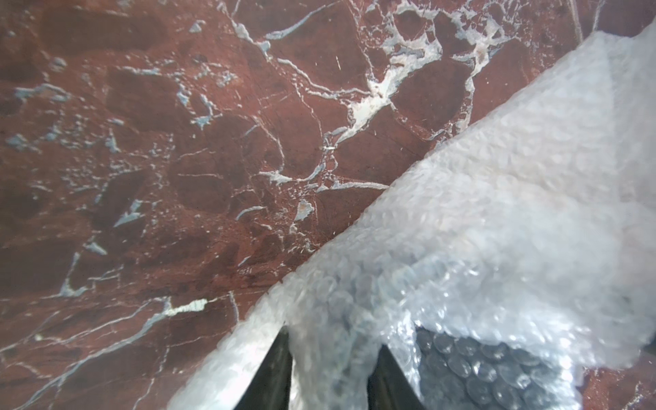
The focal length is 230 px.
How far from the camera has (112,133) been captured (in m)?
0.12

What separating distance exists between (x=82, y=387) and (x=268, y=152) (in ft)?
0.49

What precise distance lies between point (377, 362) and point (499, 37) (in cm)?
25.1

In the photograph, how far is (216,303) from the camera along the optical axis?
0.13 m

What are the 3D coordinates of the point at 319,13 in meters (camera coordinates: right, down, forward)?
(-0.005, -0.116, 0.150)

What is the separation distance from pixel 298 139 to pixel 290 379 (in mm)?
117

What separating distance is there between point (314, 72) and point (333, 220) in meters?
0.09

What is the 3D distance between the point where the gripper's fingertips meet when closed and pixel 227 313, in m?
0.07

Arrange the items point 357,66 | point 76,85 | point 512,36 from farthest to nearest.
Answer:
point 512,36, point 357,66, point 76,85

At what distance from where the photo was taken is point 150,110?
124mm

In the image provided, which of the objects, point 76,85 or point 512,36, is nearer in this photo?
point 76,85

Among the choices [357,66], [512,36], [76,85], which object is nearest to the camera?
[76,85]

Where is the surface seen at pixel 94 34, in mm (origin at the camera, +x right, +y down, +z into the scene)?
(-118, -81, 117)

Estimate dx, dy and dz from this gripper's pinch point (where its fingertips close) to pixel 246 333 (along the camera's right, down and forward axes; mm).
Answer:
(-45, 18, 35)

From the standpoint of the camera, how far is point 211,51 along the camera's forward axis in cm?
13.2

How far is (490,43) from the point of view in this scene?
0.19m

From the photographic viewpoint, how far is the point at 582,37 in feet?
0.73

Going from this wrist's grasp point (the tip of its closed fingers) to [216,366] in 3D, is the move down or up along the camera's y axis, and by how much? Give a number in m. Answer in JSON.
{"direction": "down", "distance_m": 0.035}

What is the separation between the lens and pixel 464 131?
18.1 cm

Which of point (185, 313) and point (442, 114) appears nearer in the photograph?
point (185, 313)

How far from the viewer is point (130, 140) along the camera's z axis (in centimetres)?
12.1

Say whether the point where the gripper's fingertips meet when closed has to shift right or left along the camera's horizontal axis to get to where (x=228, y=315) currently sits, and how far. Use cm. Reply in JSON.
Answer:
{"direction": "left", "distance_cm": 5.7}

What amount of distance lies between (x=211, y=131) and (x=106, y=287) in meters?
0.09

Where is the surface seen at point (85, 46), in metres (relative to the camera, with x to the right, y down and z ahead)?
(-0.122, -0.075, 0.116)

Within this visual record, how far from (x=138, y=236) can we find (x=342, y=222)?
115 millimetres

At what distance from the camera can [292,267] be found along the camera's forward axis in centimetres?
14.5

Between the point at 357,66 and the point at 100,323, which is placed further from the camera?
the point at 357,66
